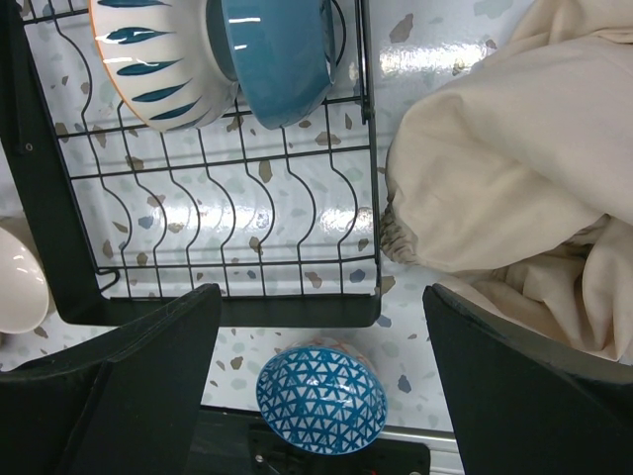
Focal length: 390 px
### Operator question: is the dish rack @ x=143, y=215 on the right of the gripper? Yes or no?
No.

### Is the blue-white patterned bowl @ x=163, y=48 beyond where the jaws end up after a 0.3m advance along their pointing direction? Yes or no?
No.

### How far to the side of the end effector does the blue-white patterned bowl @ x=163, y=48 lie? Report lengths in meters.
Seen from the wrist camera, the blue-white patterned bowl @ x=163, y=48 is offset from the fingertips by 0.087m to the left.

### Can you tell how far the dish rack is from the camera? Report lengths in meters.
Looking through the camera, the dish rack is about 0.379m away.

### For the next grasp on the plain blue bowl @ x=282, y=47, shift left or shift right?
From the hand's current position, the plain blue bowl @ x=282, y=47 is to the left.

